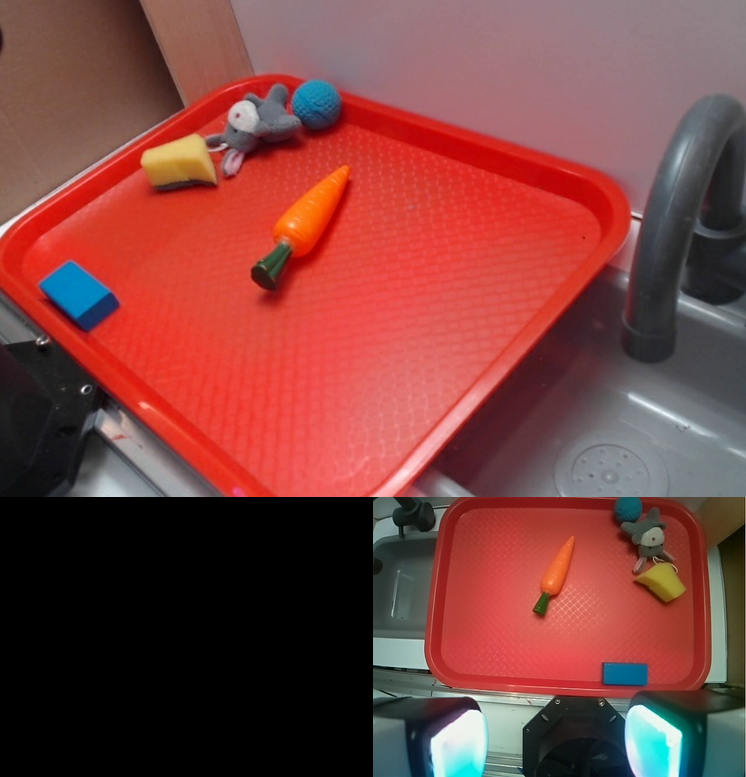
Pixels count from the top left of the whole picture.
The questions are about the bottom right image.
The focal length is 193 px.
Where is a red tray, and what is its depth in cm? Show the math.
Location: (489, 637)
Edges: (429, 597), (709, 597)
Apparent size = 709 - 429 = 280 px
True size ≈ 42.5 cm
Depth = focal length × true size / apparent size = 193 × 42.5 / 280 = 29.3 cm
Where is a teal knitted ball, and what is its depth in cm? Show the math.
Location: (629, 507)
Edges: (614, 509), (642, 509)
Apparent size = 642 - 614 = 28 px
True size ≈ 4.1 cm
Depth = focal length × true size / apparent size = 193 × 4.1 / 28 = 28.3 cm
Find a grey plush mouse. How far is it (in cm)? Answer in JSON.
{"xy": [648, 537], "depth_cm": 26.4}
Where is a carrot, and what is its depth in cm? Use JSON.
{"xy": [555, 571], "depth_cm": 27.9}
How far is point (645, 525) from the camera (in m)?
0.266
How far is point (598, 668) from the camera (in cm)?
28.5
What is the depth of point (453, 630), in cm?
28.8
